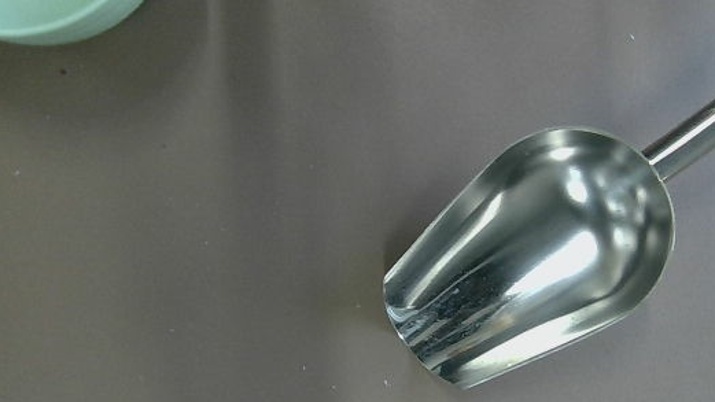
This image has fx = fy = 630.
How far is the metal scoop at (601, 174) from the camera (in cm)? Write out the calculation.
True span ≈ 7.7 cm
Edge pixels: (561, 129), (670, 252)
Span in the image = √((670 - 561)² + (252 - 129)²) = 164 px
Distance from the camera = focal length × true span / span in the image = 630 × 7.7 / 164 = 29.6 cm
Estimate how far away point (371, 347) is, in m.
0.34
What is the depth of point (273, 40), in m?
0.33
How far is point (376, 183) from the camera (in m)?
0.33
